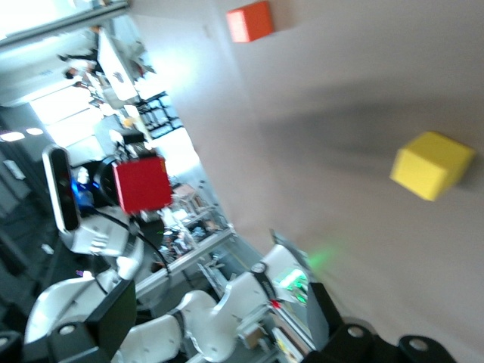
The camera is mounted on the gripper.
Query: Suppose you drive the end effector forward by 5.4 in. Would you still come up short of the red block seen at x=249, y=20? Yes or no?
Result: yes
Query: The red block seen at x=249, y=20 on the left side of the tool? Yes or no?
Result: no
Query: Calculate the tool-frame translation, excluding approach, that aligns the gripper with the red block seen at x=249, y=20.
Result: right: 0.9 in and up: 10.9 in
